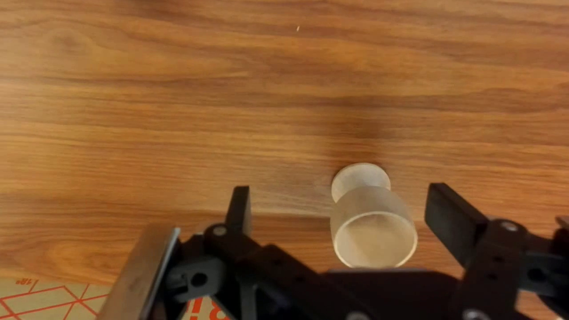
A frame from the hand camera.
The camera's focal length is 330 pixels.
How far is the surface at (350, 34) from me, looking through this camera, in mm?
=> About 192 mm.
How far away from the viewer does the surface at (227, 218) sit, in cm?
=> About 12.5 cm.
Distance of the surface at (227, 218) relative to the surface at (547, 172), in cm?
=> About 22.7 cm.
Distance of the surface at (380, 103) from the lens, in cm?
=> About 21.1 cm.
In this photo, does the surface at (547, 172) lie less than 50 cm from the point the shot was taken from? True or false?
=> True.
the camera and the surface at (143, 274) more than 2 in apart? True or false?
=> True.
